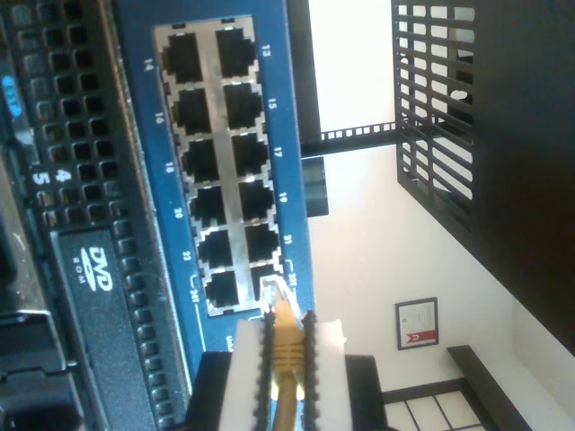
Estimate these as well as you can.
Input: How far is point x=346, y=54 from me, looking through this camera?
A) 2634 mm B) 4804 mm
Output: A)
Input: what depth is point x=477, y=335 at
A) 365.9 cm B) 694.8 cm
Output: A)
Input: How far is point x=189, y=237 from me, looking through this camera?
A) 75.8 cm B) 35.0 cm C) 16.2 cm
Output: C)
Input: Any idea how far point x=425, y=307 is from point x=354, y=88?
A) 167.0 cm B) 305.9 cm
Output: A)
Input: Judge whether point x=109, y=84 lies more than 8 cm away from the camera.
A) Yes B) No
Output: A)
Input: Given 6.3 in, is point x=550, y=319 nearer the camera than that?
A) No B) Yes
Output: A)
